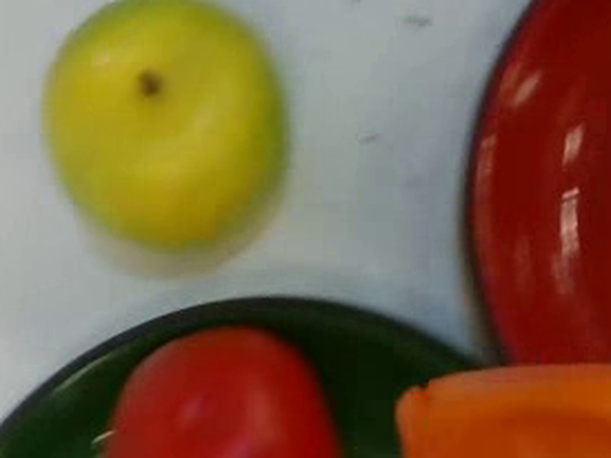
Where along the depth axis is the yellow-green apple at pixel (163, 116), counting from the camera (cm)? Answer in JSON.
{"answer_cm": 42.4}
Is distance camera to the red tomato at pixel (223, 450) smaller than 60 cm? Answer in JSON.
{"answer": true}
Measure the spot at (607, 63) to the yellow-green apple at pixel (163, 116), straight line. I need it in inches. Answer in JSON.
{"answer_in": 5.9}
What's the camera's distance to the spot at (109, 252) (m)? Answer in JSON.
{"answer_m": 0.488}
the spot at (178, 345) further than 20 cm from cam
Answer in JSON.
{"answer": true}
